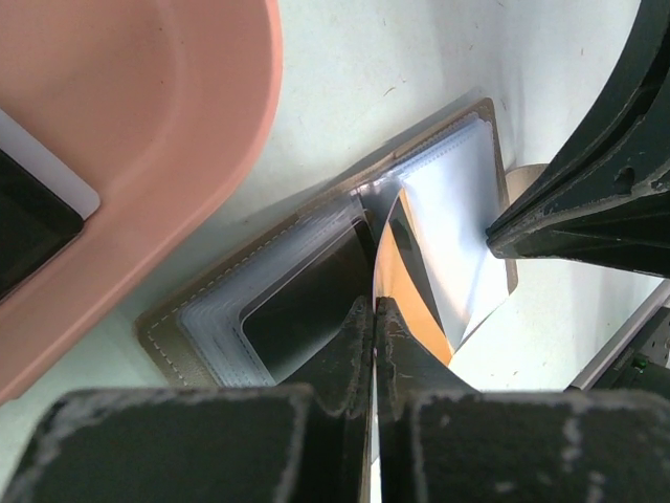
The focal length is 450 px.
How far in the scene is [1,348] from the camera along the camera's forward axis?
8.7 cm

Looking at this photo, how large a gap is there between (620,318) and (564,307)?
108mm

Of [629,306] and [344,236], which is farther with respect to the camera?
[629,306]

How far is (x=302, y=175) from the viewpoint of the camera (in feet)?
0.482

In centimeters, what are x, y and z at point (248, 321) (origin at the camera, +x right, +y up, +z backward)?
(-2.4, -2.0, -13.0)

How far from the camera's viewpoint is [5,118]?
0.096 m

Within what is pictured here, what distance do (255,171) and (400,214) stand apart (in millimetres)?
55

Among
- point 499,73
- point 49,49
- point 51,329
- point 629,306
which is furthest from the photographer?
point 629,306

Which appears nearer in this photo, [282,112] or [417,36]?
[282,112]

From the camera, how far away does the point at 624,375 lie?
34.3 cm

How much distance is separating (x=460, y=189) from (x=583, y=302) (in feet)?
0.582

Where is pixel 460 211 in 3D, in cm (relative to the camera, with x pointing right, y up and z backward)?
(5.3, 1.7, -18.5)

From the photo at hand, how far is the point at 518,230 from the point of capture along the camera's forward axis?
0.561 feet

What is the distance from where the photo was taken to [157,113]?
0.115 metres

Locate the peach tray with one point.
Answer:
(143, 127)

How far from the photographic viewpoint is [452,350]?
20.1cm

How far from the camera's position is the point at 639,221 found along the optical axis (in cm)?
14.5

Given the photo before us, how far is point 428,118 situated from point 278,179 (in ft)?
0.228
